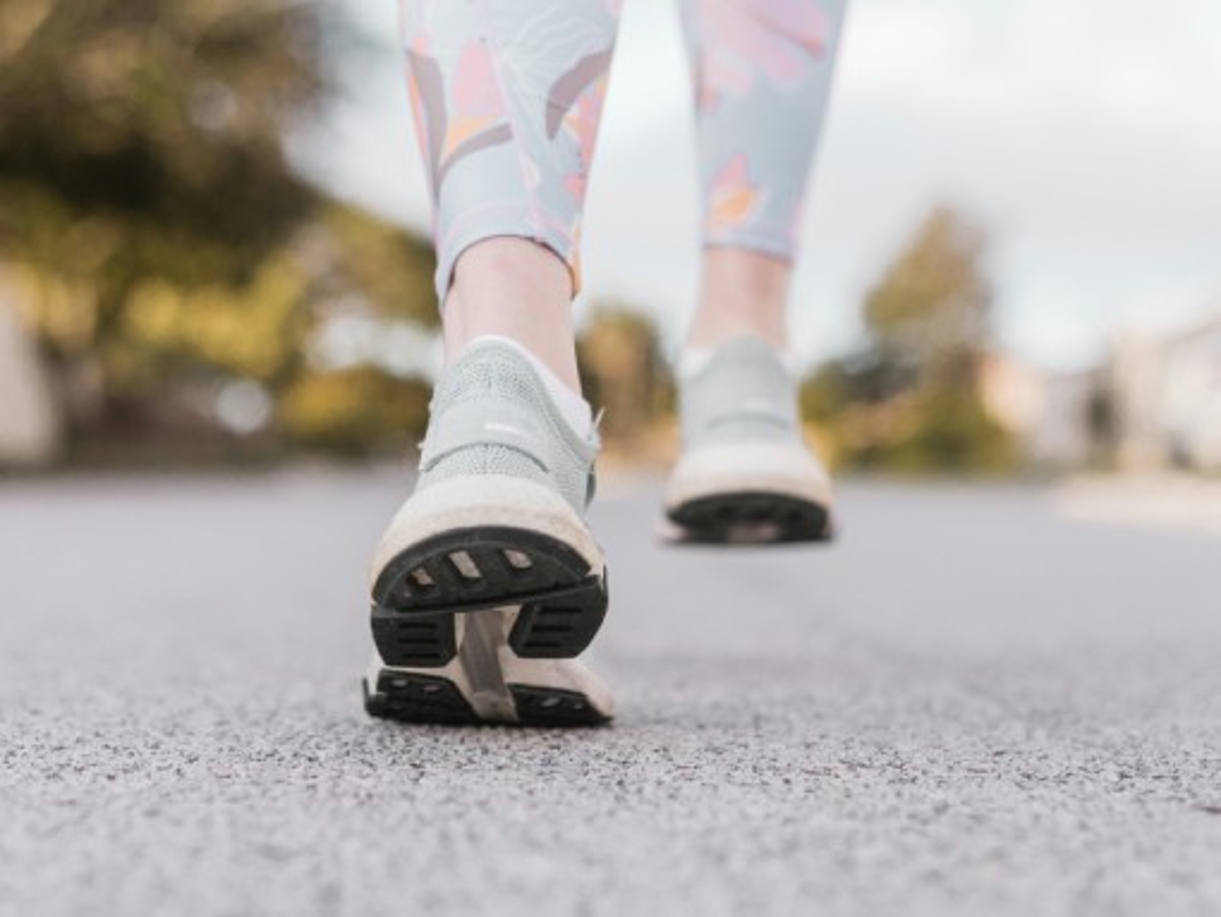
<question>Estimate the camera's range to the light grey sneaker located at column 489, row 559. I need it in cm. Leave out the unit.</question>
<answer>88.6</answer>
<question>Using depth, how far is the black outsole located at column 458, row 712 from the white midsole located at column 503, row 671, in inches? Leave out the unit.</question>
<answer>1.2</answer>
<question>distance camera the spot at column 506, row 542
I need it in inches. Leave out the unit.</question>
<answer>34.7</answer>
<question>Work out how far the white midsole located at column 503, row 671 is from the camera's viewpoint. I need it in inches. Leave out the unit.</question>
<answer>37.0</answer>
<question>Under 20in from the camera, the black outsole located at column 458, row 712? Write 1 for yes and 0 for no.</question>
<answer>0</answer>
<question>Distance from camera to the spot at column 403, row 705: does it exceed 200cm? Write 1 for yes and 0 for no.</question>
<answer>0</answer>
